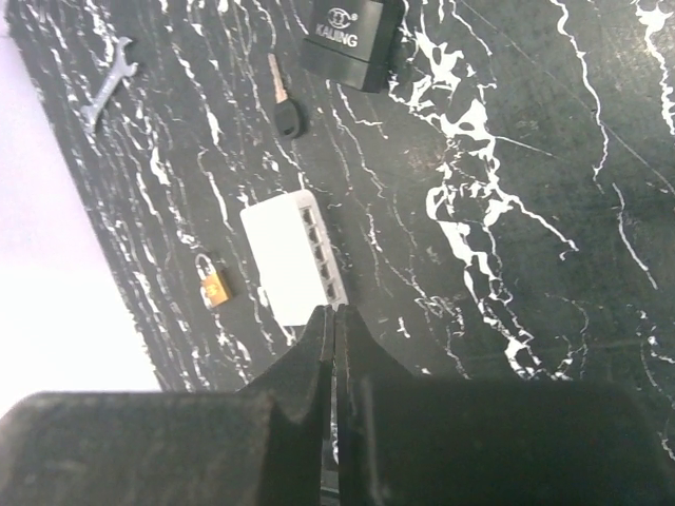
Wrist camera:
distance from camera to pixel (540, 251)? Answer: About 24.7 centimetres.
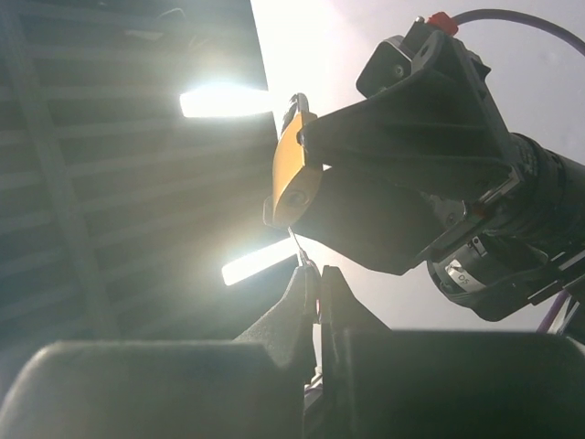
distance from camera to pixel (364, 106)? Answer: About 15.6 centimetres.
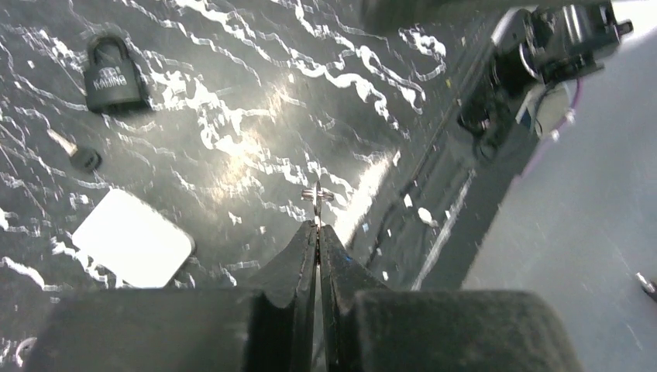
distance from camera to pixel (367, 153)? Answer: About 41.9 centimetres.
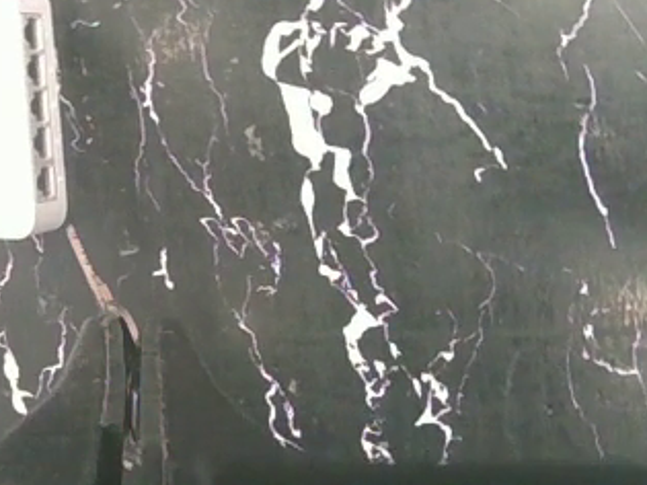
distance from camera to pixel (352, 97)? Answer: About 30.7 centimetres.
